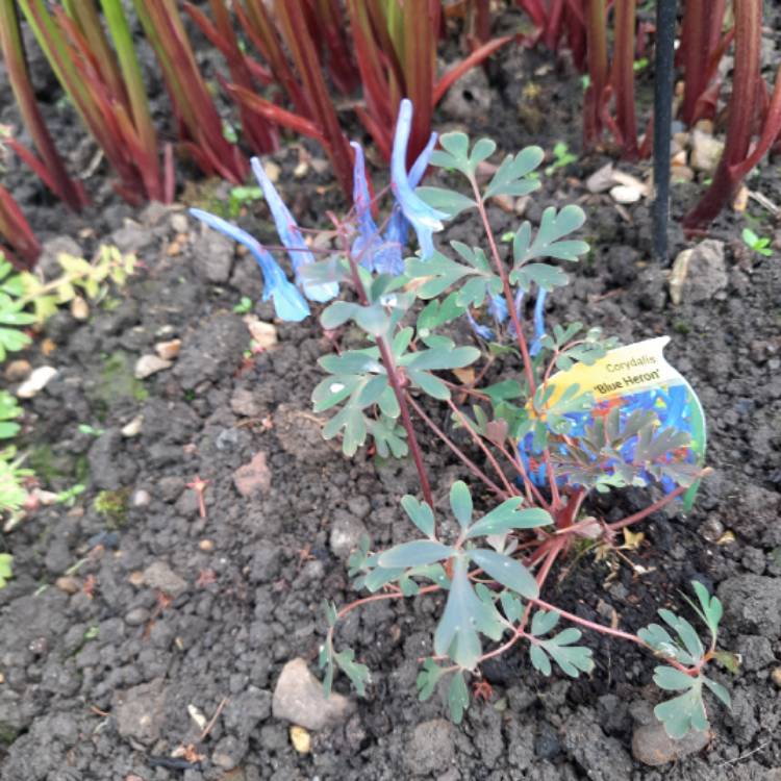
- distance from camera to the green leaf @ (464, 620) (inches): 10.0
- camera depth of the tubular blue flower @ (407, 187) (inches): 11.4
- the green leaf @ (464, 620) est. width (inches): 0.5
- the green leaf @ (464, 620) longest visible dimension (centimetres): 2.4
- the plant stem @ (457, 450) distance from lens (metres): 0.328
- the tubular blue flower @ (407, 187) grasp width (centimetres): 0.8
